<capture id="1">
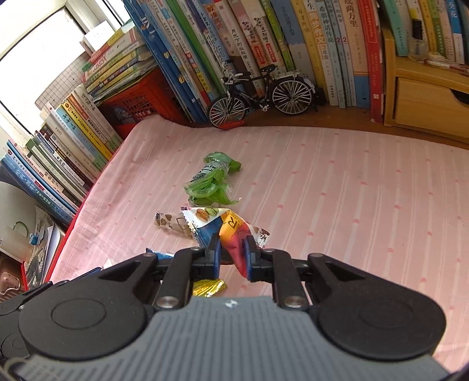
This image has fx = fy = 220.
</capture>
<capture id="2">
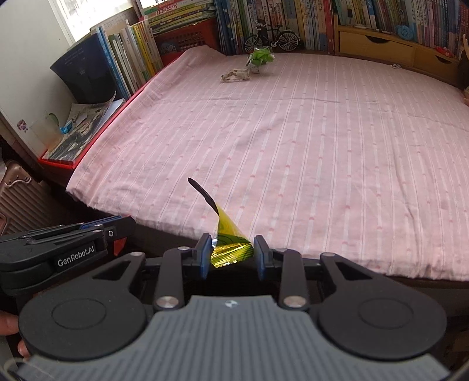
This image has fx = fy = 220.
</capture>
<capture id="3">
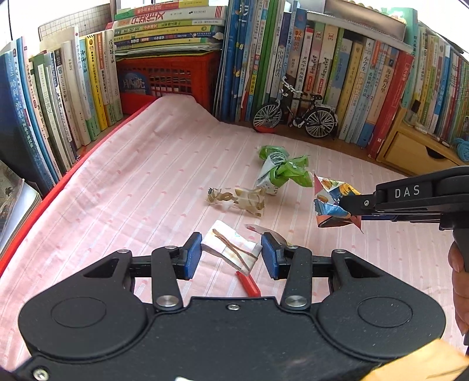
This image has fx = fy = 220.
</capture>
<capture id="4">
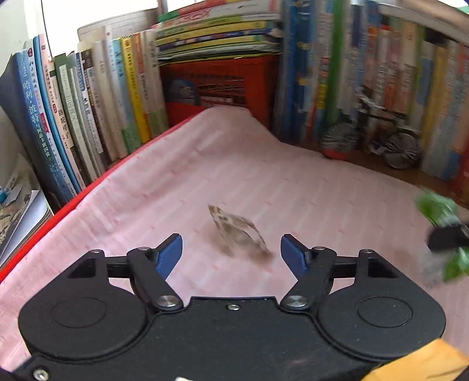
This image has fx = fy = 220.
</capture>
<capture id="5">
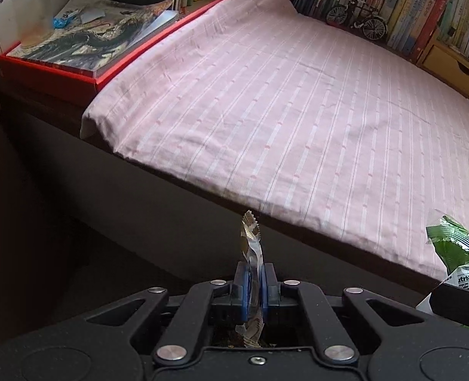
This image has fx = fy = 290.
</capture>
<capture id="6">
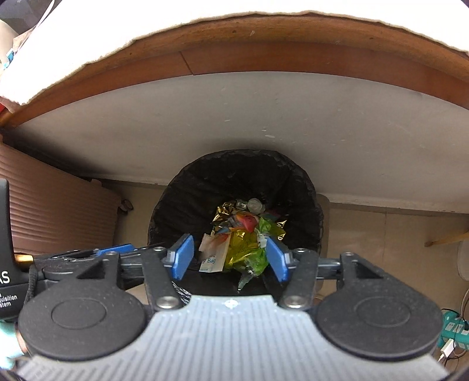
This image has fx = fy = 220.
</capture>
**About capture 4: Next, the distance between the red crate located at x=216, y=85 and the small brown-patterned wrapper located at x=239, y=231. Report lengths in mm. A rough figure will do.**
256 mm.

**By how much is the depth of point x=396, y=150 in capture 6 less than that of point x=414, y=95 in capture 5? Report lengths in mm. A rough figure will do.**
213 mm.

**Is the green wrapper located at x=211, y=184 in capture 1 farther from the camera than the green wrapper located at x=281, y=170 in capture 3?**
Nope.

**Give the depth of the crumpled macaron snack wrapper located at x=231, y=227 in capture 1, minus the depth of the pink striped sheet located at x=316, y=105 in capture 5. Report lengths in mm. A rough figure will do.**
-250 mm.

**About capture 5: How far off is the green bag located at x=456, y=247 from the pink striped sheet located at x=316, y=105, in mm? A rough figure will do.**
301 mm.

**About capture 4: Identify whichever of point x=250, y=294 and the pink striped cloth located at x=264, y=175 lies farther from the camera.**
The pink striped cloth located at x=264, y=175.

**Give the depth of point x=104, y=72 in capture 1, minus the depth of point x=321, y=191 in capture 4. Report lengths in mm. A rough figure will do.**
120 mm.

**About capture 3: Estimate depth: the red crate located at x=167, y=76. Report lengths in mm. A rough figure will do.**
392 mm.

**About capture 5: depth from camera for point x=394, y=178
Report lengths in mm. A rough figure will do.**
338 mm.

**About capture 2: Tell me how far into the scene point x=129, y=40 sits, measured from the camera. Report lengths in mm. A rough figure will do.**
510 mm.

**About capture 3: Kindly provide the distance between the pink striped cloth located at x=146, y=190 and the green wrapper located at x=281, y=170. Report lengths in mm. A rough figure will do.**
186 mm.

